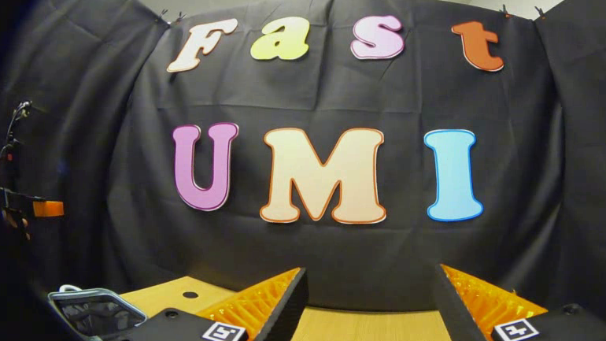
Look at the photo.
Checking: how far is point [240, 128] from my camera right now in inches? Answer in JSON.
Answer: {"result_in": 32.9}
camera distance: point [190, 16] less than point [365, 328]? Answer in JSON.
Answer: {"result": false}
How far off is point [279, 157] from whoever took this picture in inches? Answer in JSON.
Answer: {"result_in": 30.8}
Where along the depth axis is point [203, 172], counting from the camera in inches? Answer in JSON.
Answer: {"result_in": 33.3}
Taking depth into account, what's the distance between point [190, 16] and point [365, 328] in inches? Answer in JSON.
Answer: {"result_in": 72.5}
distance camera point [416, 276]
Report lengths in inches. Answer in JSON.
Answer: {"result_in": 25.2}
